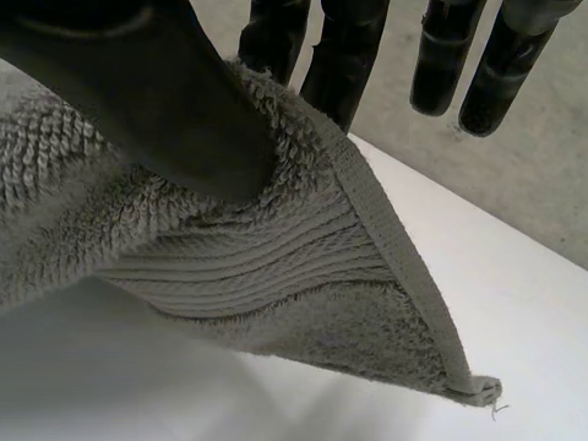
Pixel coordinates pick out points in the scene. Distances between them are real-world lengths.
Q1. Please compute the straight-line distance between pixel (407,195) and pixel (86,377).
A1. Estimated: 43.7 centimetres.

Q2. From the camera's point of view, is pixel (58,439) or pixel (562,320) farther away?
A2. Pixel (562,320) lies farther out.

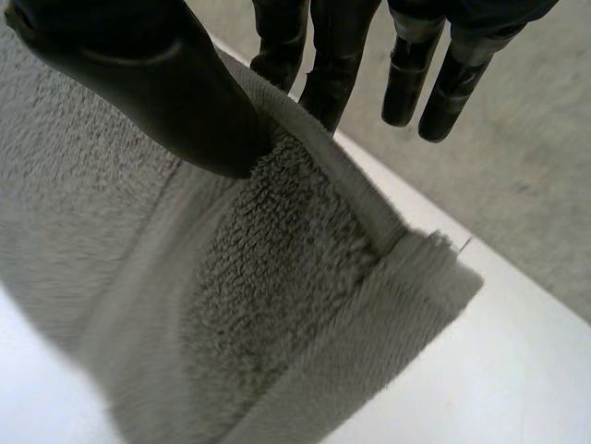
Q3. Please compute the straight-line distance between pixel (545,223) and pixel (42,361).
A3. Estimated: 65.2 centimetres.

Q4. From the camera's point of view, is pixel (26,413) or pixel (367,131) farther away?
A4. Pixel (367,131) lies farther out.

